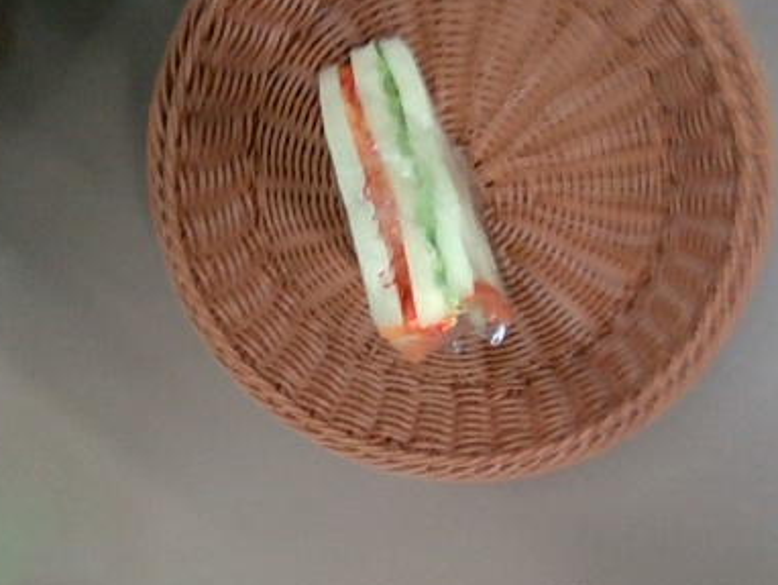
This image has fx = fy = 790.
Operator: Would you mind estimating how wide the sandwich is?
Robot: 5.7 centimetres
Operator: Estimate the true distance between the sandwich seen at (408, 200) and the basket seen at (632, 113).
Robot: 13.3 centimetres
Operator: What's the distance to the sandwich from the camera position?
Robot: 34.3 centimetres
